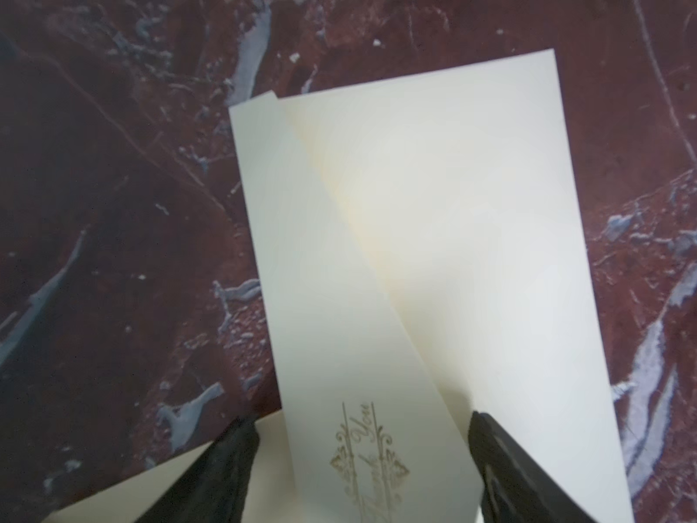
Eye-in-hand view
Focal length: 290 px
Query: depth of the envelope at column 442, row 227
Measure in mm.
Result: 99 millimeters.
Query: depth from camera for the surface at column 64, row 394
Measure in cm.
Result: 10.2 centimeters.
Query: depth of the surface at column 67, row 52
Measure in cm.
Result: 10.0 centimeters.
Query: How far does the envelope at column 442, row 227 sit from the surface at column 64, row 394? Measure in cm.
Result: 13.8 centimeters.
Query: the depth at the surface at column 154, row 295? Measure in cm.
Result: 10.1 centimeters.
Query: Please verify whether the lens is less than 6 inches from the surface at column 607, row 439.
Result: Yes.
